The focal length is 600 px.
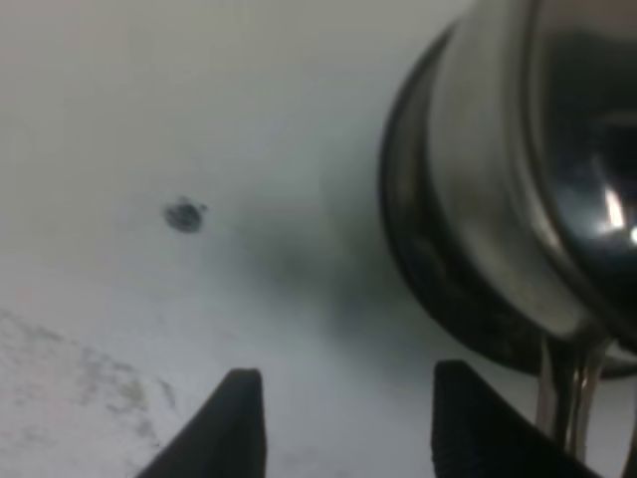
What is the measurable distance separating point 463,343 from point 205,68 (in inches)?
4.26

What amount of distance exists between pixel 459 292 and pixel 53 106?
0.131m

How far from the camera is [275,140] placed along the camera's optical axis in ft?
0.577

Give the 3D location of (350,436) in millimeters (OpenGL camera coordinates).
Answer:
(9, -57, -177)

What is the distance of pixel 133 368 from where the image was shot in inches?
7.21

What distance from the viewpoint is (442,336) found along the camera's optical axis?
172 millimetres

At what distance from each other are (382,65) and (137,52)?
7.2 centimetres

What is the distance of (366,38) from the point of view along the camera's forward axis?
0.564ft

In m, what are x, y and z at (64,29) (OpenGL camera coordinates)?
(-0.076, 0.063, -0.182)

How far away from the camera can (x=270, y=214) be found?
177 mm

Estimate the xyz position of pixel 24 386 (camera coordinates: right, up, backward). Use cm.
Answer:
(-9.0, -4.5, -18.7)

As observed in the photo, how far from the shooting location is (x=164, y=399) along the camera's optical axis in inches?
7.18

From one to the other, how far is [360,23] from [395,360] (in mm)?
96

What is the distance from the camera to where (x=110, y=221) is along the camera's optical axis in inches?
7.17

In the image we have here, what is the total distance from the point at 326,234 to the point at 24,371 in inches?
4.01

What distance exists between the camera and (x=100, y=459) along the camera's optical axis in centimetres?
18.5

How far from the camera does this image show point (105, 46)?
0.181 metres

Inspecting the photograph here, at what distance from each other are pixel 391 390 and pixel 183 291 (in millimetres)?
68
